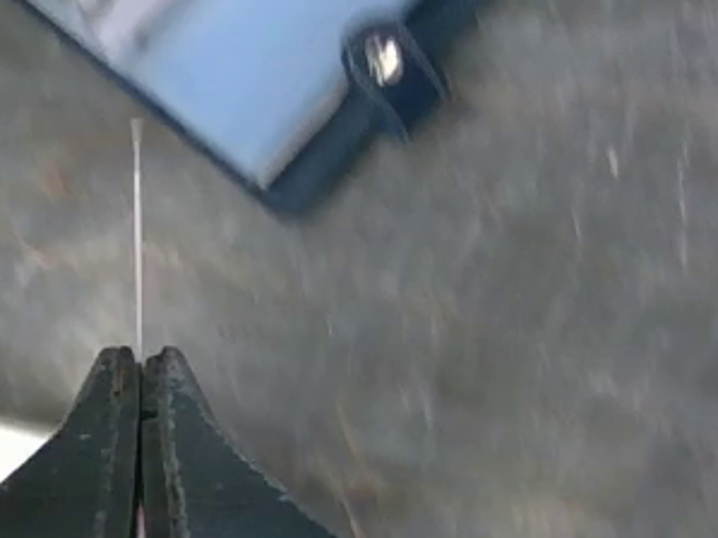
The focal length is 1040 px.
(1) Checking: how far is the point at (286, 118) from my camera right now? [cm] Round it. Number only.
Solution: 32
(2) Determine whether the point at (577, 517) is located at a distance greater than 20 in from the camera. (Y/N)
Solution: N
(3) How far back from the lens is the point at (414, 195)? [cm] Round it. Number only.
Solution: 34
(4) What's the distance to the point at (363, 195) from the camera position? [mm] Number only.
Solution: 339
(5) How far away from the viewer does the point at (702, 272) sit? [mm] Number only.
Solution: 331
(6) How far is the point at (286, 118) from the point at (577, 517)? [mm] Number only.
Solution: 147
